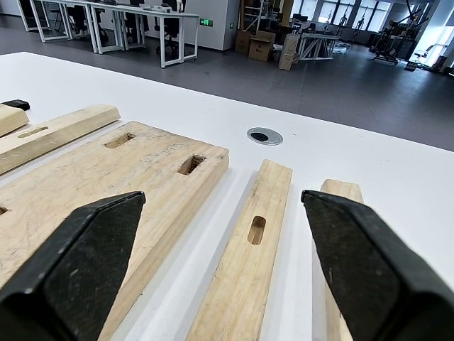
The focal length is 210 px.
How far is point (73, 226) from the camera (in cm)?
6.2
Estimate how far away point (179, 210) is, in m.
0.169
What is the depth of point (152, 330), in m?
0.129
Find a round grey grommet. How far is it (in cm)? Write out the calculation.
Pixel: (265, 136)
Opposite edges: (248, 132), (282, 140)
Size in the image = √((282 − 248)² + (140 − 132)²) = 35 px
Actual size ≈ 5.6 cm
Depth = focal length × actual size / size in the image = 210 × 5.6 / 35 = 33.6 cm
